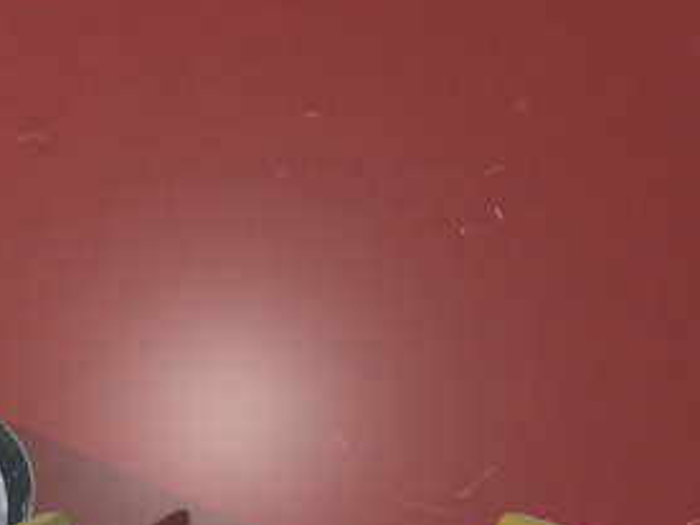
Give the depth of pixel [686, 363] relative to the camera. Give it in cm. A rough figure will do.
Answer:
That's 32 centimeters.
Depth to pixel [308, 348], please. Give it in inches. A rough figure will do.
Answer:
I'd say 10 inches.
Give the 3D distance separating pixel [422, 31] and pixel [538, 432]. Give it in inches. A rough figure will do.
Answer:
About 6 inches, straight-line.
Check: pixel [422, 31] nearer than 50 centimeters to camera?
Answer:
yes
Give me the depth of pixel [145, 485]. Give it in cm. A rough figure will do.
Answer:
Roughly 23 centimeters from the viewpoint.
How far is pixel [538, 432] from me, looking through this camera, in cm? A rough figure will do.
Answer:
29 centimeters or so.
